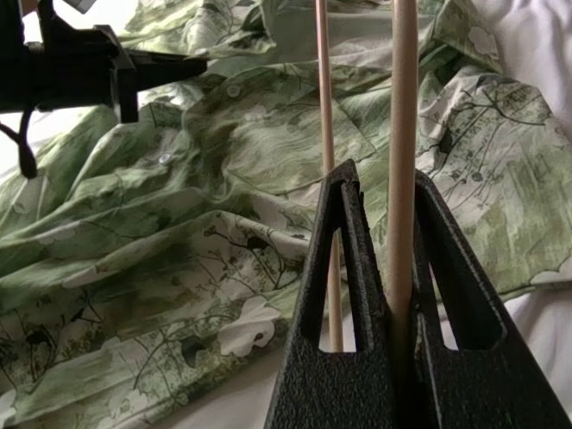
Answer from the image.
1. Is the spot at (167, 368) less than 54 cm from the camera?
Yes.
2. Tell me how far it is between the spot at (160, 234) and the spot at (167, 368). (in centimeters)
10.6
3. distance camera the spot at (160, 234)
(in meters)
0.451
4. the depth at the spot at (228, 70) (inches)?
21.8
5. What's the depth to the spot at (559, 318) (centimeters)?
31.9
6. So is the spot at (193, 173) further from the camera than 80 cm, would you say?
No.
